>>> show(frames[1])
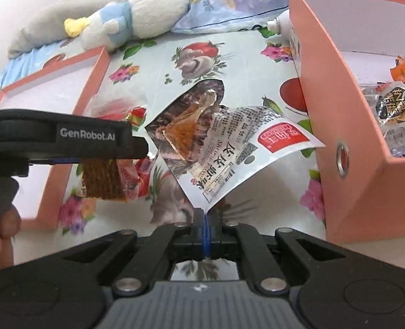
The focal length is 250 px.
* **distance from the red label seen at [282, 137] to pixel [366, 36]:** 30.5 cm
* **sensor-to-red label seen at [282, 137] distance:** 13.8 cm
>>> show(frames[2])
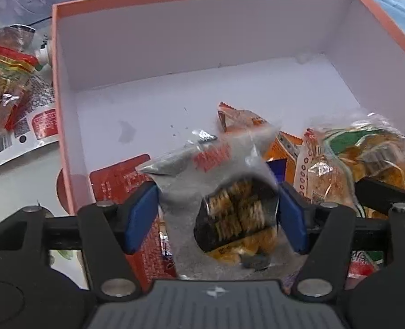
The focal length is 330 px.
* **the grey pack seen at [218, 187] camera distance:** 14.3 cm
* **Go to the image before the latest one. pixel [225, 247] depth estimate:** 9.3 cm
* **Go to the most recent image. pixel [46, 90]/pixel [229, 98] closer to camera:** pixel [46, 90]
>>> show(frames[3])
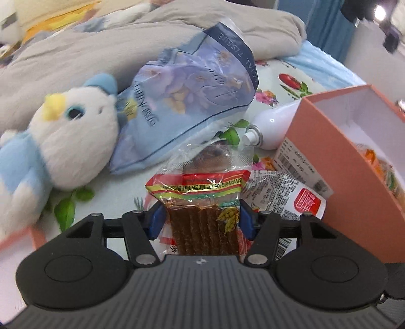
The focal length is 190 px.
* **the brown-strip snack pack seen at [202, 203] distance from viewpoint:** 13.3 cm
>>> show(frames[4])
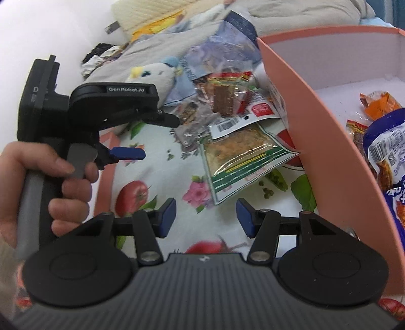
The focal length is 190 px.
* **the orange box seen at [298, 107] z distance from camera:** 15.4 cm
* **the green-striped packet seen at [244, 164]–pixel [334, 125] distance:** 12.8 cm
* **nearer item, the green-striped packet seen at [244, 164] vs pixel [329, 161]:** pixel [329, 161]
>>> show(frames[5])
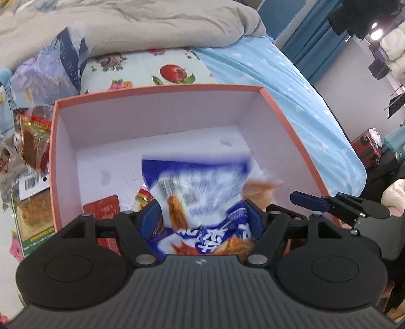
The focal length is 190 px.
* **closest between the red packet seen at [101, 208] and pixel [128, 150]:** the red packet seen at [101, 208]
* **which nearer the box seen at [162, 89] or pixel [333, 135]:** the box seen at [162, 89]
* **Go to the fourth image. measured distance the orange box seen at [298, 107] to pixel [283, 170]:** 8.7 cm
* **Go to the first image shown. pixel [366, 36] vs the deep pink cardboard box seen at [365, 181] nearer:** the deep pink cardboard box seen at [365, 181]
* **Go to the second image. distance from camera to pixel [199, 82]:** 35.9 cm
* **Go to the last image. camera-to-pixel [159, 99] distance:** 25.4 cm
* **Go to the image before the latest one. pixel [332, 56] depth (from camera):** 22.3 cm
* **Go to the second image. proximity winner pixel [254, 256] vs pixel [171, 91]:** pixel [254, 256]
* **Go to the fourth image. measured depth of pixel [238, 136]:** 25.7 cm
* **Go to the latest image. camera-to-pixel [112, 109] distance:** 23.2 cm
